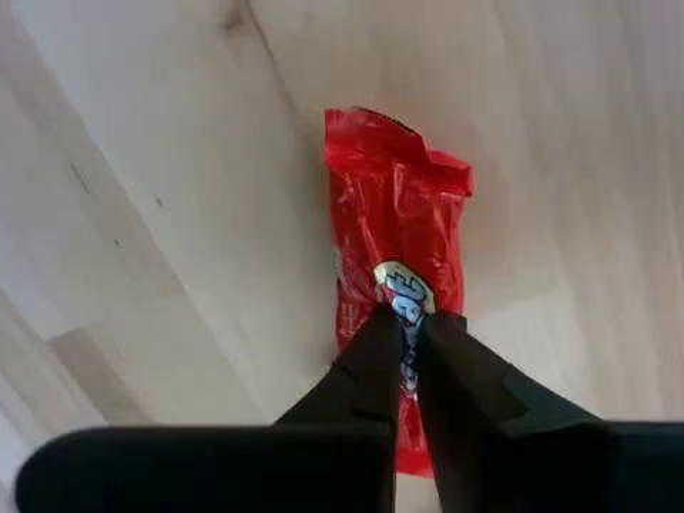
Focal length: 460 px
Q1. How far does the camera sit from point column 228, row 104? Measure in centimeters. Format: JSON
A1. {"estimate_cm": 10.1}

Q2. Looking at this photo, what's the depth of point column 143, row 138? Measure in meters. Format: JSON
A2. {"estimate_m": 0.106}

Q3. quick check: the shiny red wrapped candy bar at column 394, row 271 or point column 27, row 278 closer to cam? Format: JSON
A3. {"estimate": "shiny red wrapped candy bar at column 394, row 271"}

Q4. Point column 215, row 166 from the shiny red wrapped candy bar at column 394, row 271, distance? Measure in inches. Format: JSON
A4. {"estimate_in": 1.8}

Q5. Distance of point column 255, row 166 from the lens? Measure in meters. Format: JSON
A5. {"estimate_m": 0.106}

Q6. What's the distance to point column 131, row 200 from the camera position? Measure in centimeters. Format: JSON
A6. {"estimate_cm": 11.2}

